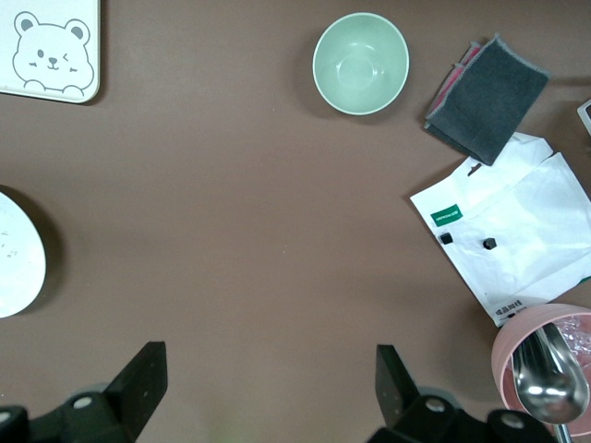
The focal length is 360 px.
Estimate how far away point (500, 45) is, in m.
0.477
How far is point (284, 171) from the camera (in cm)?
53.3
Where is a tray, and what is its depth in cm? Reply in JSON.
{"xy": [50, 50], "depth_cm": 50.1}
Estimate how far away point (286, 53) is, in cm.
49.5
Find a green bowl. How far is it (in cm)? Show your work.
Position in the image: (360, 65)
Edge pixels: (313, 64), (408, 64)
Span in pixels = 408 - 313 = 95 px
True span: about 12.0 cm
Distance = focal length * true span / span in pixels = 360 * 12.0 / 95 = 45.5 cm
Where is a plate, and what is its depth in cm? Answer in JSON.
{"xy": [21, 246], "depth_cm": 56.4}
